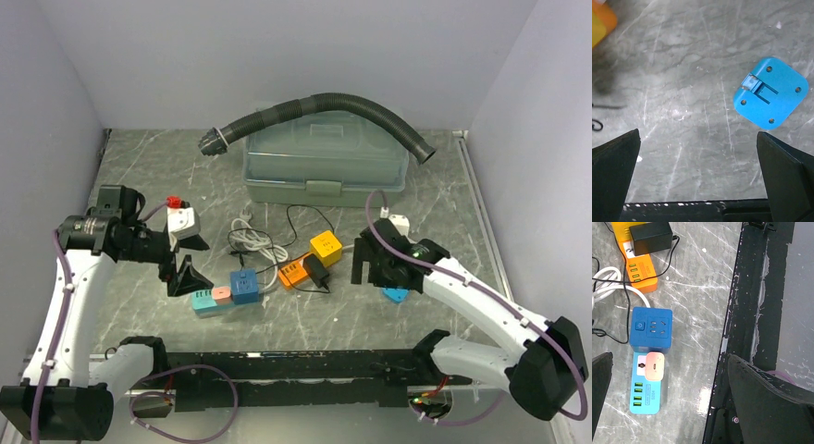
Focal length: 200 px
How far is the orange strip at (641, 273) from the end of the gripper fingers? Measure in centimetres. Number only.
25.7
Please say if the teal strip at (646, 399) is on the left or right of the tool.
left
